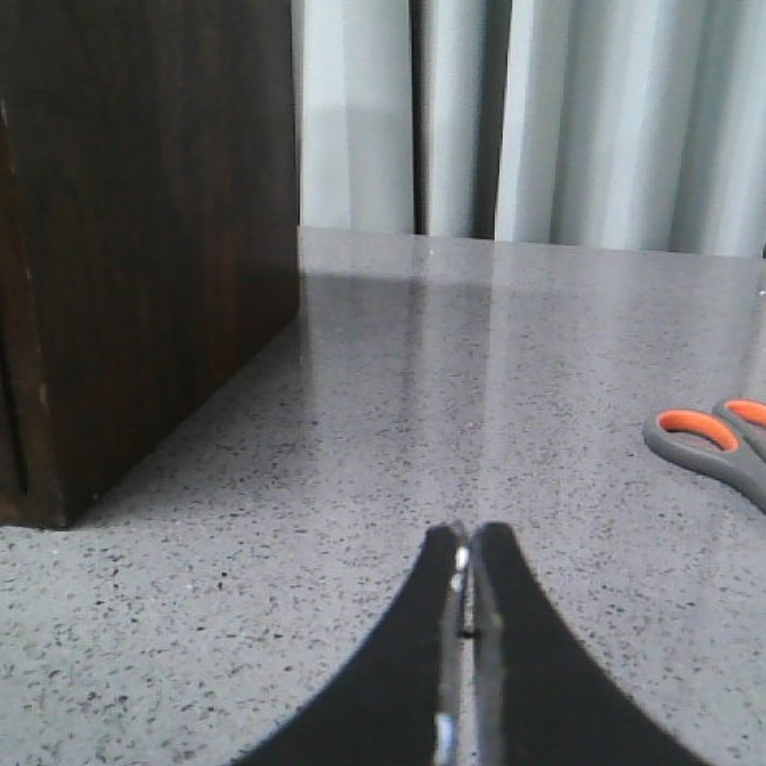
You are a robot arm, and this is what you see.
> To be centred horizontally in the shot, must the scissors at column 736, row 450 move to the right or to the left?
left
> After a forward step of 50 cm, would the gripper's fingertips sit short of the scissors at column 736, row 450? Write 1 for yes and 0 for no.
0
